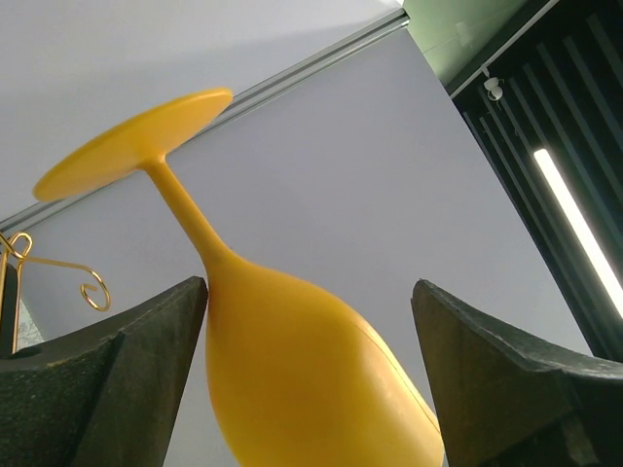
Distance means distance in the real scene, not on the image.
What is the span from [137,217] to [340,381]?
0.751 meters

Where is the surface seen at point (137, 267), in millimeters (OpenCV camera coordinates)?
(-362, 59, 774)

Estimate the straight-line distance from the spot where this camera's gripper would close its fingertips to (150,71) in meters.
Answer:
0.533

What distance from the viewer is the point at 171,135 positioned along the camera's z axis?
0.135 m

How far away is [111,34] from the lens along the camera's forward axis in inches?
17.50

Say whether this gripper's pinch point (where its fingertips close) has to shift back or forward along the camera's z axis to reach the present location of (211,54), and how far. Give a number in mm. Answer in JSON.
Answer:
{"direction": "forward", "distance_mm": 442}

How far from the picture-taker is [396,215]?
0.796m

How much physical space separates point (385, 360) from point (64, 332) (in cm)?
82.3

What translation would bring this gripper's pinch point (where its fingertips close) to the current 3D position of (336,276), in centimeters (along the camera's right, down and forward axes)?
(5.0, 6.0, 63.7)

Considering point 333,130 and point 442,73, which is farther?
point 442,73

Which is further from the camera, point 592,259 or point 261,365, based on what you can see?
point 592,259

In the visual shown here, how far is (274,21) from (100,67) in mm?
271

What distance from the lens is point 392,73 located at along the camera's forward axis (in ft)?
2.655

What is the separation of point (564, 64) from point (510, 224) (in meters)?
1.602

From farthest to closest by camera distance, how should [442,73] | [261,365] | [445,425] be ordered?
[442,73], [261,365], [445,425]

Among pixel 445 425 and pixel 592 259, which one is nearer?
pixel 445 425

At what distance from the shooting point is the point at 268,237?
0.784 m

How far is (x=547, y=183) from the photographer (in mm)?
2467

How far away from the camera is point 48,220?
768 millimetres

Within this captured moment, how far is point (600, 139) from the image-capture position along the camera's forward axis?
1921 mm

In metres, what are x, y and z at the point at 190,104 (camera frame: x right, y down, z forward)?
(-0.041, -0.044, 0.125)

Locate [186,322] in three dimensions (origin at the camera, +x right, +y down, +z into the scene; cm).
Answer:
(-4.3, 2.8, 12.6)

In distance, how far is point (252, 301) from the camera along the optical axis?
141 mm

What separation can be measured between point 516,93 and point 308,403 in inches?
104.85

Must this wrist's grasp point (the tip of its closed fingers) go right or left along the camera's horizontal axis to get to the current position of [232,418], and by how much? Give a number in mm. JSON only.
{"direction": "left", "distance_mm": 26}

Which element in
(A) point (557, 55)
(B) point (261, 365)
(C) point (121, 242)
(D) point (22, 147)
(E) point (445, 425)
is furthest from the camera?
(A) point (557, 55)

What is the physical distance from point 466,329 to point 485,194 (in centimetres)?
79.0
